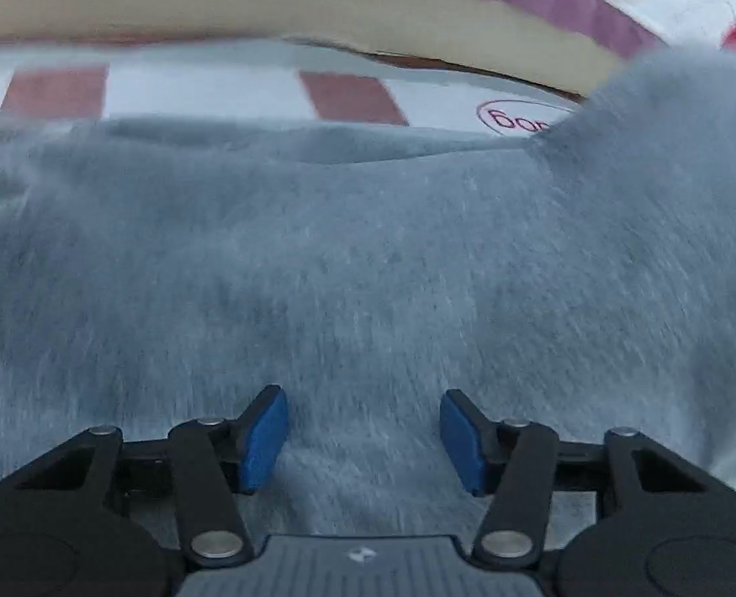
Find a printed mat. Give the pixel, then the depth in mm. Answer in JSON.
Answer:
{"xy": [221, 83], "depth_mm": 304}

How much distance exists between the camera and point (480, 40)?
419 mm

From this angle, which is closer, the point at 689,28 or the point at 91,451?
the point at 91,451

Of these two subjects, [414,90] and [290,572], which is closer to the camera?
[290,572]

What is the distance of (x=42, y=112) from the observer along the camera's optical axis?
0.23 meters

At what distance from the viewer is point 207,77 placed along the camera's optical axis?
0.995ft

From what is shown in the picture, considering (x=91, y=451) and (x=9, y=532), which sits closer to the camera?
(x=9, y=532)

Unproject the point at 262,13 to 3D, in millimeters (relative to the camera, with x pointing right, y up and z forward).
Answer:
(-82, 223, 335)

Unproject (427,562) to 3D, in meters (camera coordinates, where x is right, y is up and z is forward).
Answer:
(0.008, -0.036, 0.060)

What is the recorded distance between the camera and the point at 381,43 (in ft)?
1.29

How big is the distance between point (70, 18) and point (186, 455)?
0.36 meters

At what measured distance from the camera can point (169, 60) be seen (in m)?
0.30

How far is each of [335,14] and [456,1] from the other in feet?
0.37

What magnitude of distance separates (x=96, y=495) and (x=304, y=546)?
3.4cm

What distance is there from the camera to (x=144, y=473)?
0.08 metres

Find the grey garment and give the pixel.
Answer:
(287, 248)

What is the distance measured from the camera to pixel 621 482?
73 millimetres

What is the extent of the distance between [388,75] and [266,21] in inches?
4.30

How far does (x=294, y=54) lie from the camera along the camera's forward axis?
0.36 metres
